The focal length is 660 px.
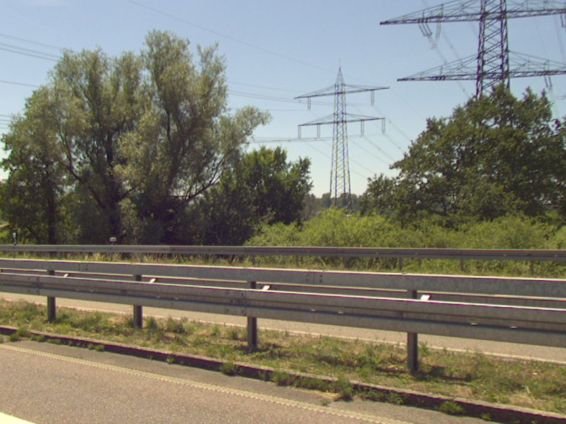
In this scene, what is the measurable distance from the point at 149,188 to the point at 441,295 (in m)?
35.8

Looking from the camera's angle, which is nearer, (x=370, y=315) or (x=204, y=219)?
(x=370, y=315)

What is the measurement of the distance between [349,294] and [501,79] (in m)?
41.6

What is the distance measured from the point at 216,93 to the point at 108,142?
817 cm

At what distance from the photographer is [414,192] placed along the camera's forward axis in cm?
4763

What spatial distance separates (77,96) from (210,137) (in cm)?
975

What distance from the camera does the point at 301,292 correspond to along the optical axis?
7035 millimetres

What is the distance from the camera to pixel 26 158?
4690 centimetres

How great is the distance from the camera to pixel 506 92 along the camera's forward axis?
45257mm

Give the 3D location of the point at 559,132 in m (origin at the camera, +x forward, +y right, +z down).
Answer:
(46.88, 18.27, -5.19)

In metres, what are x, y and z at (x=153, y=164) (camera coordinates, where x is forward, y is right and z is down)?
(37.30, -7.49, -2.68)

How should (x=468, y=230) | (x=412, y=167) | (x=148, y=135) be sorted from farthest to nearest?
(x=412, y=167) > (x=148, y=135) > (x=468, y=230)

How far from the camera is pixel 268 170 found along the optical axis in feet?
183

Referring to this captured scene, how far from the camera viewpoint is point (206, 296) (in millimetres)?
7772

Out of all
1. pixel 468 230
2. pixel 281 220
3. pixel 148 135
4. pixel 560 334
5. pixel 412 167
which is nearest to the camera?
pixel 560 334

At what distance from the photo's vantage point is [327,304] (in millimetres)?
6920

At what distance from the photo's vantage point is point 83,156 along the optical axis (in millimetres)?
42374

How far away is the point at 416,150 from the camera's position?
45.8 meters

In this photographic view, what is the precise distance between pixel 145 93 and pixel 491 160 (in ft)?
75.6

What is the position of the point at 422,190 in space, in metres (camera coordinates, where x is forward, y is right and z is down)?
(47.22, 9.50, -1.42)

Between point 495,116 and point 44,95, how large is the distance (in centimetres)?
3120

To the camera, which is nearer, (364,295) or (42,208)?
(364,295)

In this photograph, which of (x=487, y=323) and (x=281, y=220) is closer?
(x=487, y=323)
